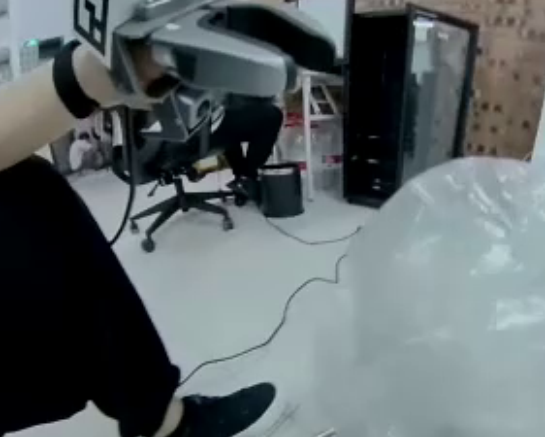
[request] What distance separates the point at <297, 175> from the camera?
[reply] 1.65m
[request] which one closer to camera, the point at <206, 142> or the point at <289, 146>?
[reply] the point at <206, 142>
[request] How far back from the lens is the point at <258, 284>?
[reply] 1.05m
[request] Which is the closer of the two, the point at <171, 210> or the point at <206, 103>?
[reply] the point at <206, 103>
